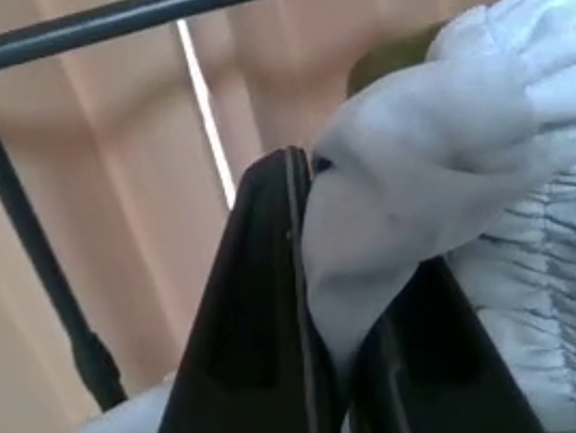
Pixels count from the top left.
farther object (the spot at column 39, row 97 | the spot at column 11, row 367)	the spot at column 11, row 367
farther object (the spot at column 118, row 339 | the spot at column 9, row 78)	the spot at column 118, row 339
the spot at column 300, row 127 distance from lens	75.1 cm
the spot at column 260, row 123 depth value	70.1 cm
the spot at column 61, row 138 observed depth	72.1 cm
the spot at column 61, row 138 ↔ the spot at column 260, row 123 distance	20.9 cm
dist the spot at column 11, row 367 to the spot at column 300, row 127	47.7 cm
